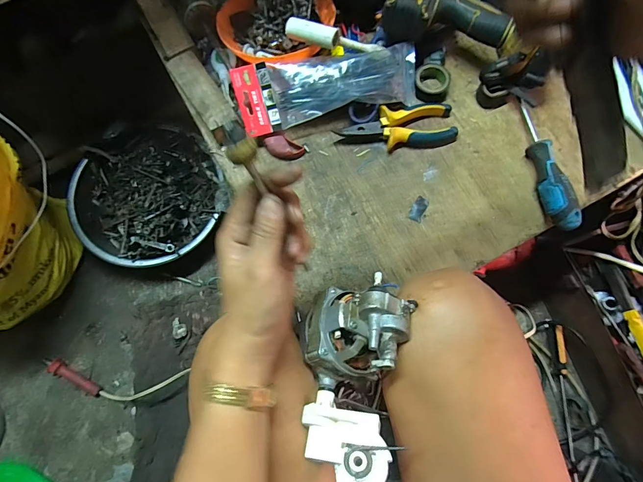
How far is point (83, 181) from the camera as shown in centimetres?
75.2

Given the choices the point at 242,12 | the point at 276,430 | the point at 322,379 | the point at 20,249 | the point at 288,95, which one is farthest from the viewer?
the point at 20,249

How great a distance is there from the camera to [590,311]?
62.2 centimetres

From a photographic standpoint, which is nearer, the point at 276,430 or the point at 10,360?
the point at 276,430

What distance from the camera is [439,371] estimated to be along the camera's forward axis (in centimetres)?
31.6

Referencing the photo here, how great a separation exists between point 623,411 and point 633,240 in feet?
0.946

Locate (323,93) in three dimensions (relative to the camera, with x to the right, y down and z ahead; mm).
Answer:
(2, -178, 447)

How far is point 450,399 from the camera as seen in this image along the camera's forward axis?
0.315 meters

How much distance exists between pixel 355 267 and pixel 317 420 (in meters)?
0.178

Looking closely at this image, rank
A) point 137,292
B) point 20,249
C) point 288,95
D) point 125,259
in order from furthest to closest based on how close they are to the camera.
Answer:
point 137,292, point 125,259, point 20,249, point 288,95

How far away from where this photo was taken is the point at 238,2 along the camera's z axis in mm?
497

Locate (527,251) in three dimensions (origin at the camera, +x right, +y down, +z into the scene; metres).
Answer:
(0.396, 0.019, 0.709)

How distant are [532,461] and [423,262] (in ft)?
0.707

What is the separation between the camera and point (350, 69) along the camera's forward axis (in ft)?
1.458

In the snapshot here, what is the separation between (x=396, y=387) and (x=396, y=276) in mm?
135

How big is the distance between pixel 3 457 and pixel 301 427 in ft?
2.364

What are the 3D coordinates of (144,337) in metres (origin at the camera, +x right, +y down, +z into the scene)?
(-0.351, 0.192, 0.733)

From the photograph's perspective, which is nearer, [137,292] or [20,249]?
[20,249]

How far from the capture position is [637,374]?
1.982 ft

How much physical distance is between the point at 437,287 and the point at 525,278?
525mm

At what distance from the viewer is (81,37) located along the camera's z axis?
0.665 meters

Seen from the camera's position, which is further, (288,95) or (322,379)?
(288,95)

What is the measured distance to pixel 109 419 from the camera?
707mm
